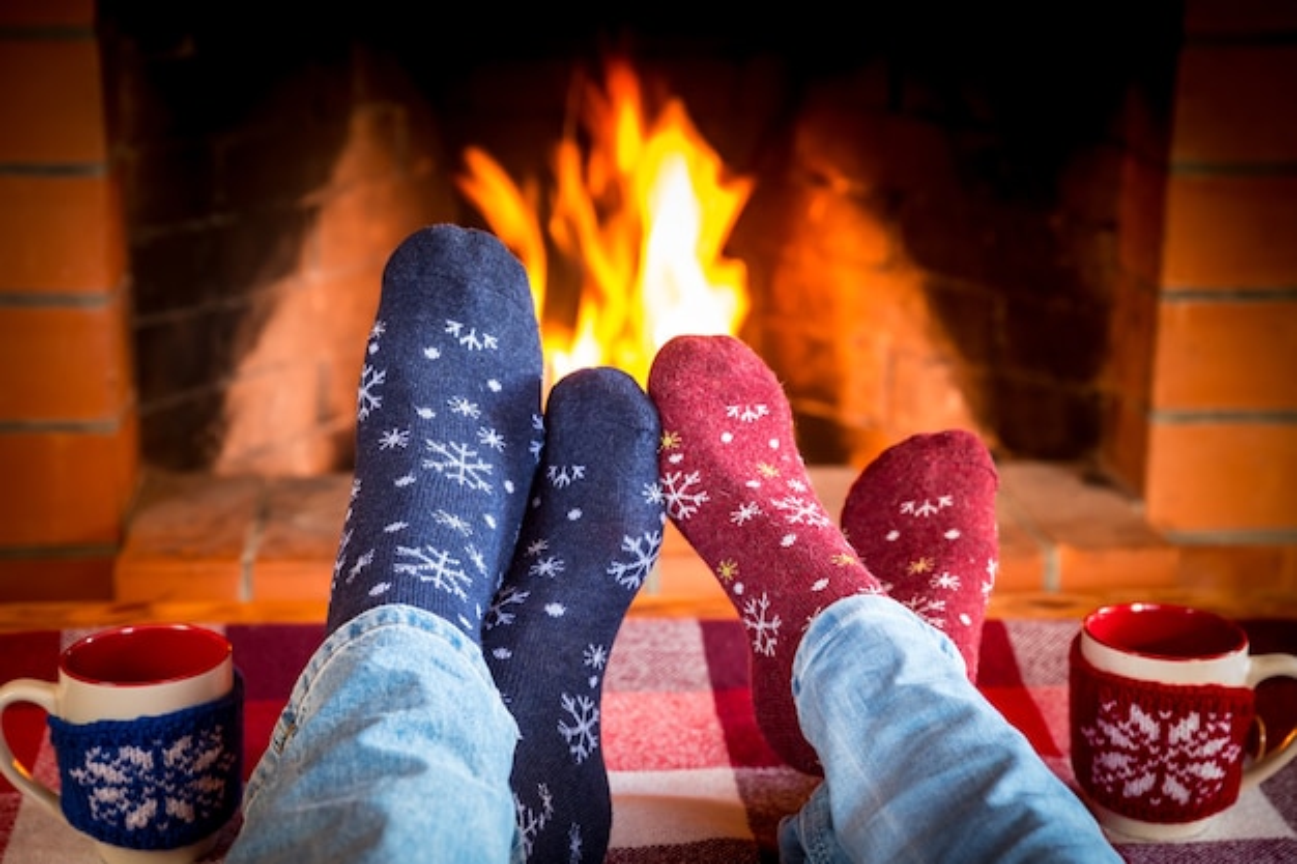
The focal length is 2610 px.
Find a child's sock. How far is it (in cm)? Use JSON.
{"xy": [748, 510], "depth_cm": 132.1}
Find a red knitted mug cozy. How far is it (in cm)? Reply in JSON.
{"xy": [1157, 742], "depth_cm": 122.1}
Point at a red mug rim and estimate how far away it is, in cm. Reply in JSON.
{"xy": [1165, 630], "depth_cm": 127.0}
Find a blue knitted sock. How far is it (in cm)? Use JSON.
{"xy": [444, 429], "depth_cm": 134.2}
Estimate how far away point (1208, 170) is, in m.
1.638
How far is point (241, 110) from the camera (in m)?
1.767
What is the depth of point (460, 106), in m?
1.898
